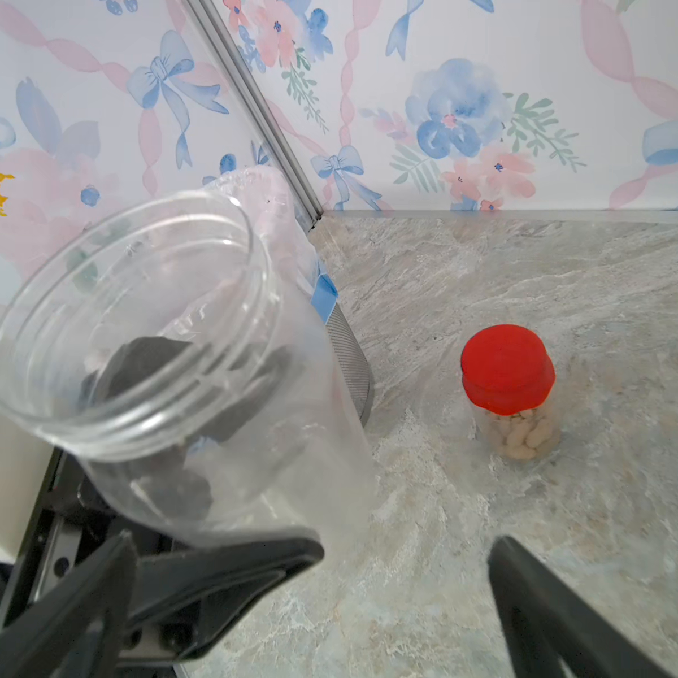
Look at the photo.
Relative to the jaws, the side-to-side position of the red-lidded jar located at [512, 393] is 15 centimetres to the right.
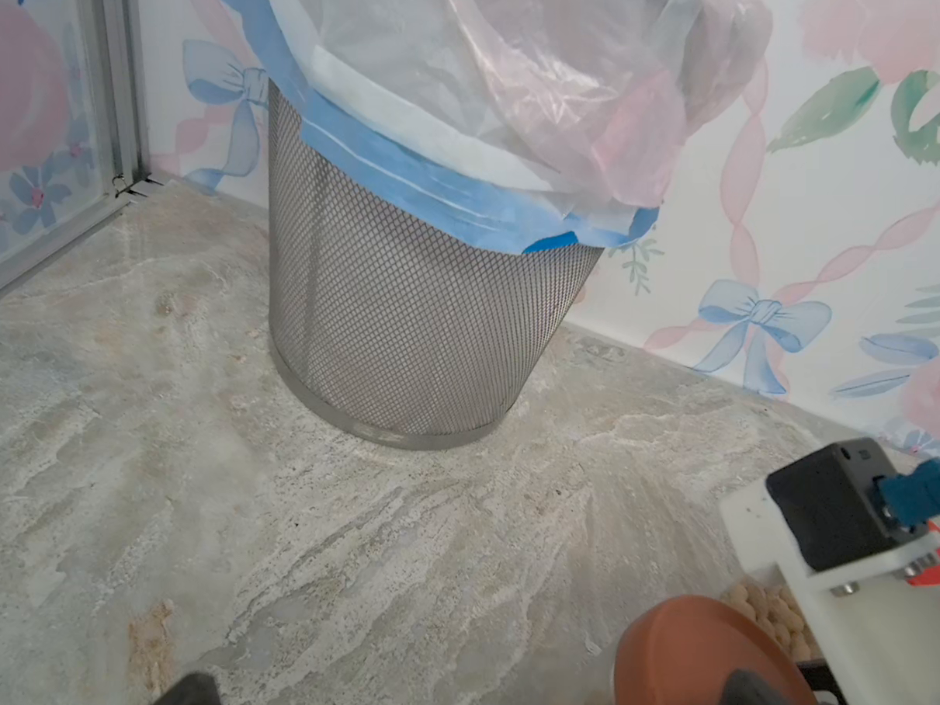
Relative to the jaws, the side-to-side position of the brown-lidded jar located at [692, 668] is 9 centimetres to the right.
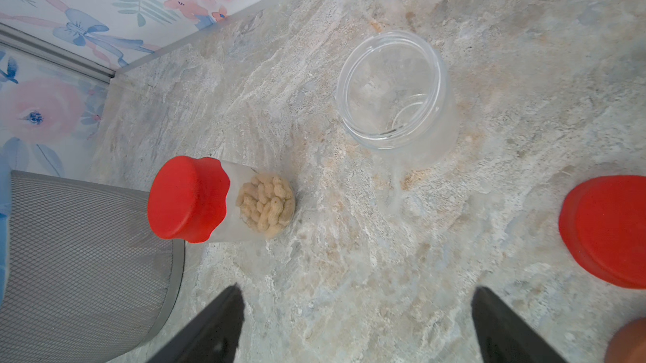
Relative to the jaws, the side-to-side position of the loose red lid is 17 centimetres to the right.
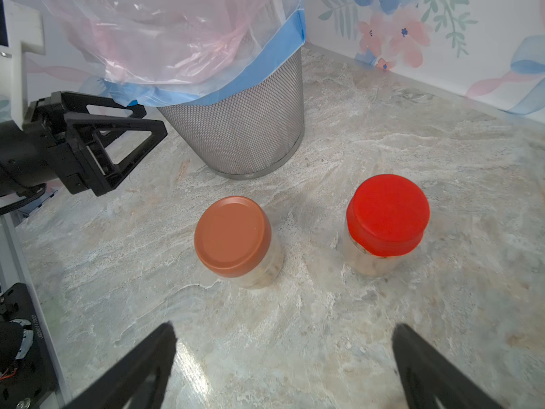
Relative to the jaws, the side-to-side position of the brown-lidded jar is 6 centimetres to the left.
